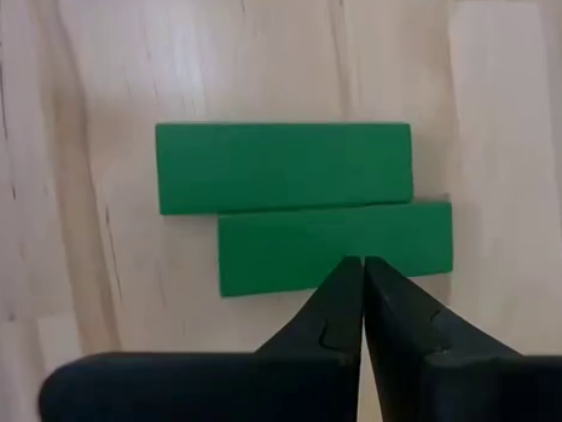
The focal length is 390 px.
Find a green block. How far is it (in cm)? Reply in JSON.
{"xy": [233, 167], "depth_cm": 11.3}
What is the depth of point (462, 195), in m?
0.147
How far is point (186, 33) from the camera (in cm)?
11.9
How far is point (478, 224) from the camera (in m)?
0.149
